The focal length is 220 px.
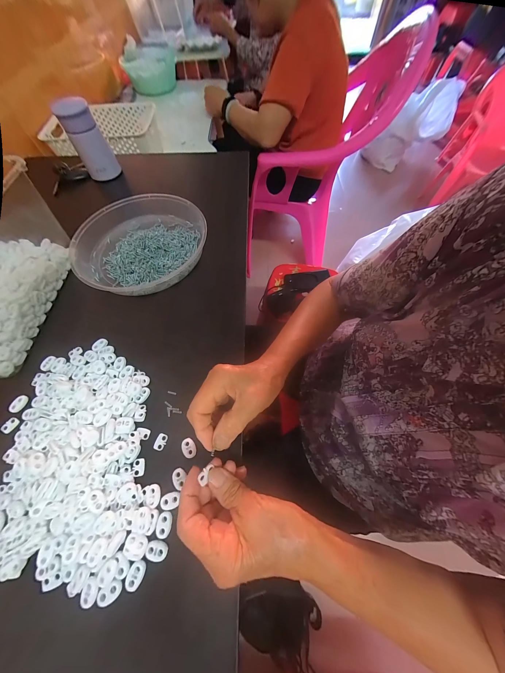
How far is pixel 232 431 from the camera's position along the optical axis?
21.3 cm

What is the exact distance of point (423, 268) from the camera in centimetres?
20.8

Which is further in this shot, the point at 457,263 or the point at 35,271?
the point at 35,271

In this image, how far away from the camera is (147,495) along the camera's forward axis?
245 millimetres

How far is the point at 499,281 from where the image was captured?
6.03 inches

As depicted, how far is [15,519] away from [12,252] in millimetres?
410

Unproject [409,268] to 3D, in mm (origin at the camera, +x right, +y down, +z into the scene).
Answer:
(161, -70, 225)

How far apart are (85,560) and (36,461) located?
0.118 m

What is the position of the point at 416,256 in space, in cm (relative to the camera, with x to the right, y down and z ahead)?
(16.3, -8.0, 21.7)

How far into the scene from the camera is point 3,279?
0.340 meters

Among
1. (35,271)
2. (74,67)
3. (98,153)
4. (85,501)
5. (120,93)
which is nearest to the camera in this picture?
(85,501)

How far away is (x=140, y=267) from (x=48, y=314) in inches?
6.55

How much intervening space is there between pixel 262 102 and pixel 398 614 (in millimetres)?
1127

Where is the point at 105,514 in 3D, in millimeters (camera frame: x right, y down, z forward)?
(-156, 189, 232)

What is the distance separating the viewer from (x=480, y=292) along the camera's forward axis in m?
0.162

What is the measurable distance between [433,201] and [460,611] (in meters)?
1.924

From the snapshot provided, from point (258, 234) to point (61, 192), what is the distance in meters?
1.208

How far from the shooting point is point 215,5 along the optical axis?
1.333 m

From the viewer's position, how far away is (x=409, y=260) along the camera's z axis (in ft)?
0.736

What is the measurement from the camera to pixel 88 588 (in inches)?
8.29

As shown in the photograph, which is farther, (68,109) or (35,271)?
(68,109)

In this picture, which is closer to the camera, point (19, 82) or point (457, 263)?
point (457, 263)

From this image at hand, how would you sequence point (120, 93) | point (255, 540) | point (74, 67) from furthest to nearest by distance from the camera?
point (120, 93)
point (74, 67)
point (255, 540)
